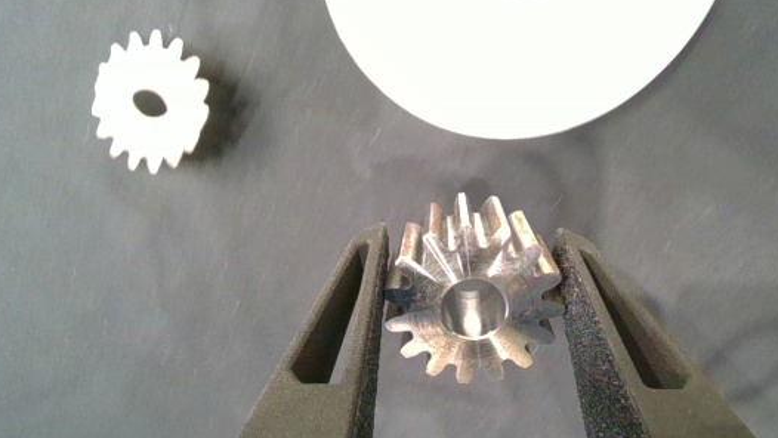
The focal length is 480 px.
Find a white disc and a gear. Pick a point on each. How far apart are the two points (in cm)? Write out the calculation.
White disc: pixel (505, 64), depth ≈ 16.7 cm
Gear: pixel (150, 107), depth ≈ 17.2 cm
Gap in the image plane ≈ 12.8 cm
Depth gap = 17.2 − 16.7 = 0.5 cm
Distance = √(gap in the image plane² + depth gap²) = √(12.8² + 0.5²) = 12.8 cm
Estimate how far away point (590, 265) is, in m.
0.105
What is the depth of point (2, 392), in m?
0.215
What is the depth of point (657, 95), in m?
0.171
